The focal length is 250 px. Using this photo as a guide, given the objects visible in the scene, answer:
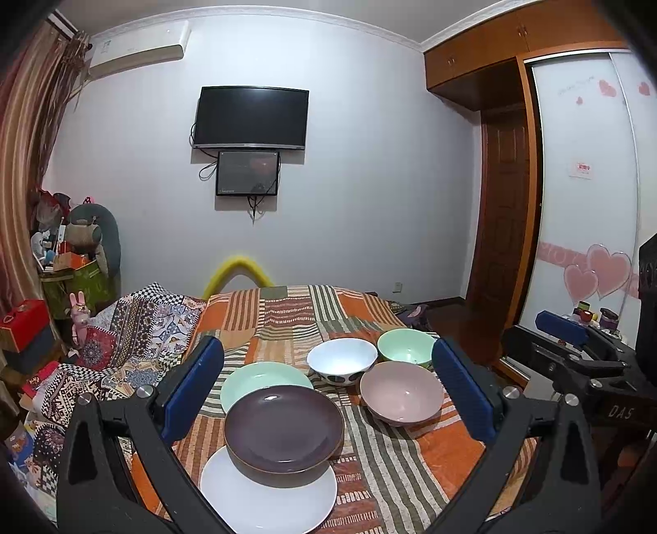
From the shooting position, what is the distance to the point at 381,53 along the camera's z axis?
1.52 m

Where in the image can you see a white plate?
[267,493]

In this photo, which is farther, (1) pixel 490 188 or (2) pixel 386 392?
(1) pixel 490 188

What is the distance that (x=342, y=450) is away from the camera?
320mm

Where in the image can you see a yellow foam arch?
(236, 263)

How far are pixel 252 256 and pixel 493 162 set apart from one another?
2.26 metres

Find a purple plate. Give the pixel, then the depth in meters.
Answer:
(283,427), 0.347 meters

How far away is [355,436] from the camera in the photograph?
0.34 metres

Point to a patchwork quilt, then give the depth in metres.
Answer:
(136, 328), 0.749 metres

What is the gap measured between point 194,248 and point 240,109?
3.145ft

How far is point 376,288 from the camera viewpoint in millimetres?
2045

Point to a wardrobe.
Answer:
(582,185)

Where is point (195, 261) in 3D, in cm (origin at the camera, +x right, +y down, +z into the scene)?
(-90.2, -2.7, 153.2)

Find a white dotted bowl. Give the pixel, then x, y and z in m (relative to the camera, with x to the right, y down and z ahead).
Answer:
(343,360), at (0.031, 0.211, 0.538)

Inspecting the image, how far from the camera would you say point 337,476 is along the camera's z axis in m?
0.28

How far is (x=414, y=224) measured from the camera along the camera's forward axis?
2011 mm

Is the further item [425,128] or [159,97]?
[425,128]

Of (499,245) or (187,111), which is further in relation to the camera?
(499,245)

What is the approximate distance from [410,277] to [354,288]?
0.54 metres

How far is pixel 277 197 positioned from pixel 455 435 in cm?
159.0

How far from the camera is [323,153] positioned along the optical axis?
163.0 cm

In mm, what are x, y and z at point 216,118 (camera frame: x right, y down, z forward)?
(-708, -924, 1276)

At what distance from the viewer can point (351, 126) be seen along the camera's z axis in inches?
64.29
